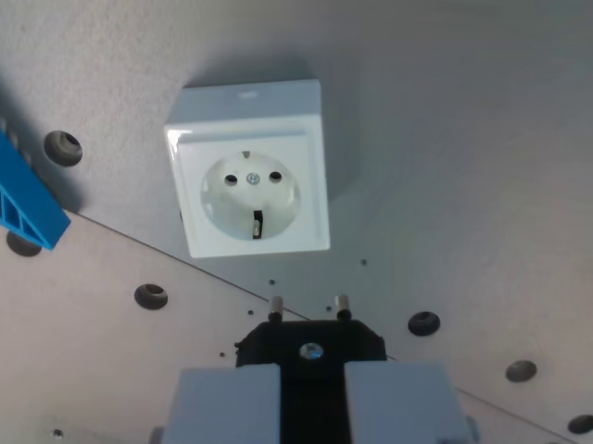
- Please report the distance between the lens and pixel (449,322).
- 31.8 cm
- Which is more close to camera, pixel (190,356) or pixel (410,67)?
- Pixel (410,67)
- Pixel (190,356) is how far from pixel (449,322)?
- 15.1 cm
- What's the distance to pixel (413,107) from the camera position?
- 25.8 cm
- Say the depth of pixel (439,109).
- 25.9 cm
